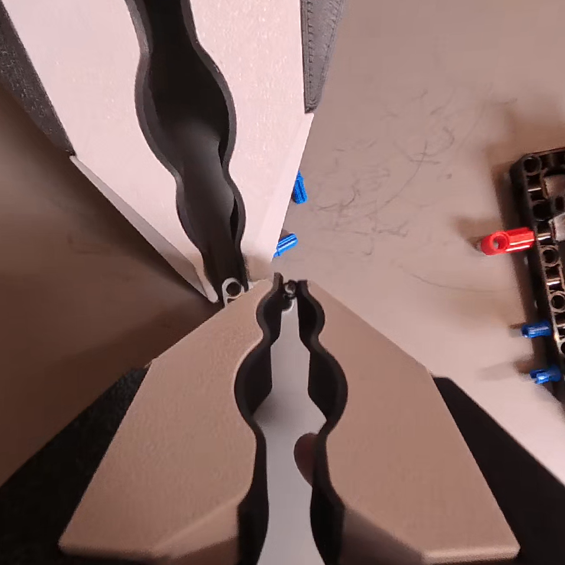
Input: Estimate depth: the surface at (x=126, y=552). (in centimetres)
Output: 6.1 centimetres
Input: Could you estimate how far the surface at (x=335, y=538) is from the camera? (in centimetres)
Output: 7.0 centimetres
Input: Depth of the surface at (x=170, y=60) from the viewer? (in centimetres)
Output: 18.6 centimetres
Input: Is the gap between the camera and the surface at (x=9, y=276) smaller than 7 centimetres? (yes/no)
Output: No
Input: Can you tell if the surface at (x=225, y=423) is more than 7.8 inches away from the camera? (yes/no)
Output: No
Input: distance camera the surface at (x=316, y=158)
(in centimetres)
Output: 17.9 centimetres
